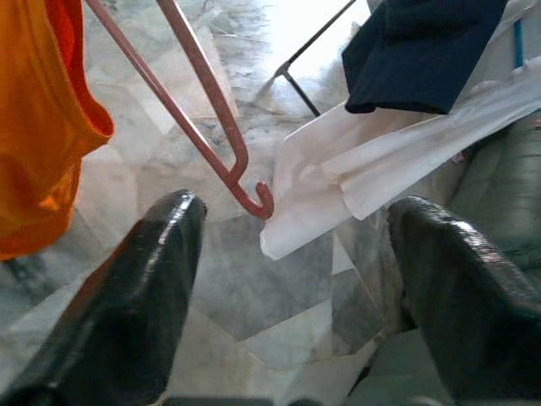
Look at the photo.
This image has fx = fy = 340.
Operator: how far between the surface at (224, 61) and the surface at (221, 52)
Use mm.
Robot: Roughly 34 millimetres.
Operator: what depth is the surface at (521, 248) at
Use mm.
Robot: Roughly 921 millimetres.
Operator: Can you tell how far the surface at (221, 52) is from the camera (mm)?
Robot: Roughly 1123 millimetres.
